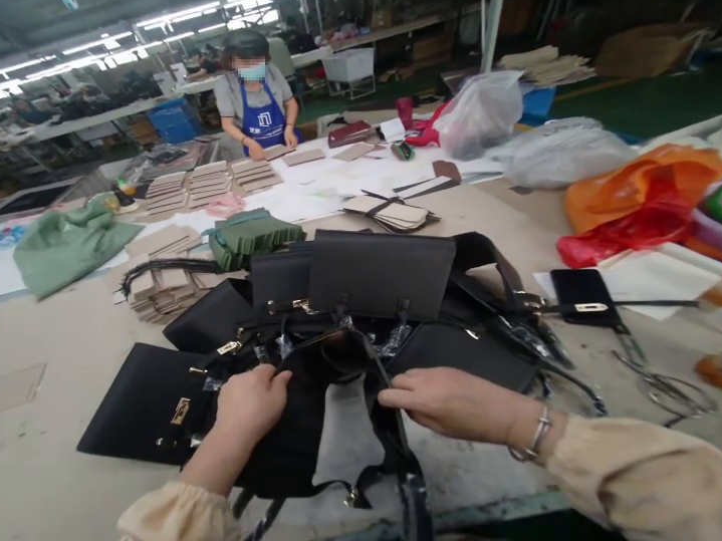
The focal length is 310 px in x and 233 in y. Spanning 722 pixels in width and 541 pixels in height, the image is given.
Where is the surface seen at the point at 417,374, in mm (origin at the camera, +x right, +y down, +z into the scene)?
(53, 145, 368)

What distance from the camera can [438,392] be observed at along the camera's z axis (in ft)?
1.115

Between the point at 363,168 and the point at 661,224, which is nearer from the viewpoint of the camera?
the point at 661,224

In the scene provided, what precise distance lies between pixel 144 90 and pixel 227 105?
378.4 centimetres

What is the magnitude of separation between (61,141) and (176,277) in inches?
260.59

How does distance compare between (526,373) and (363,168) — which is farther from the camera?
(363,168)

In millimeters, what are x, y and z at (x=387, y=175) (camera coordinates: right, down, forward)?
(85, -485, 1208)

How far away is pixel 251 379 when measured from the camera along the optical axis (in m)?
0.347

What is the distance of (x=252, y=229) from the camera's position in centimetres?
80.6

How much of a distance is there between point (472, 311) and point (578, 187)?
61.1cm

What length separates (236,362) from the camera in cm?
62.7

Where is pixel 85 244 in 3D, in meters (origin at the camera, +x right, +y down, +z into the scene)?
(-1.032, -0.126, 0.955)

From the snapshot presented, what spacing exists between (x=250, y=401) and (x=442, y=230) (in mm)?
764

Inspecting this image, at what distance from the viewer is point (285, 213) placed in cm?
107.1

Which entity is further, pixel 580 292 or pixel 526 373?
pixel 580 292

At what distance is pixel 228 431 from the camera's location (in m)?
0.302

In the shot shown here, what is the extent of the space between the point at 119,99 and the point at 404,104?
429.2 cm

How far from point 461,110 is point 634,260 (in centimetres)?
80.4

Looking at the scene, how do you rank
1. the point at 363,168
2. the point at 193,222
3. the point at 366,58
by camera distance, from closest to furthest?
1. the point at 193,222
2. the point at 363,168
3. the point at 366,58

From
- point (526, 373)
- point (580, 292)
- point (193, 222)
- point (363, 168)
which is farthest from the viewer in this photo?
point (363, 168)

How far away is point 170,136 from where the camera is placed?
329.4 cm

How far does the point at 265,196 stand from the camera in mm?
1210

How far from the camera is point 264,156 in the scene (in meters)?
1.458
